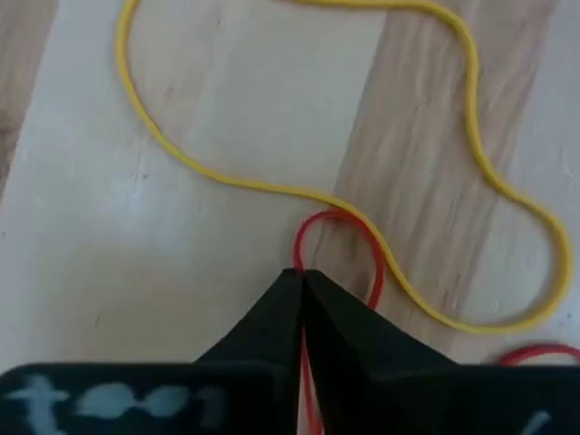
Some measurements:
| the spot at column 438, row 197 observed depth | 106 millimeters |
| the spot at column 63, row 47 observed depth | 96 millimeters |
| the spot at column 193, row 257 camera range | 102 millimeters |
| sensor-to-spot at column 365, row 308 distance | 81 millimeters |
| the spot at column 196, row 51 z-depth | 98 millimeters |
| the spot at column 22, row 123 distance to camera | 96 millimeters |
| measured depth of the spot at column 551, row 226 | 108 millimeters |
